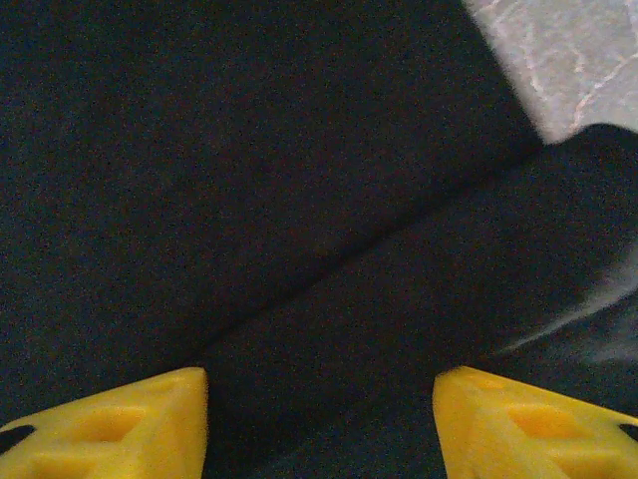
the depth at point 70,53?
Around 7.5 cm.

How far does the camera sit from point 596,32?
Approximately 8.3 cm.

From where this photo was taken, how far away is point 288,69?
The depth is 7.9 cm.

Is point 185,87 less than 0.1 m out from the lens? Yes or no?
Yes.

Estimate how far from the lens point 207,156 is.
Depth: 8.2 cm.

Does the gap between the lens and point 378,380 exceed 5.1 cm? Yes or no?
Yes.

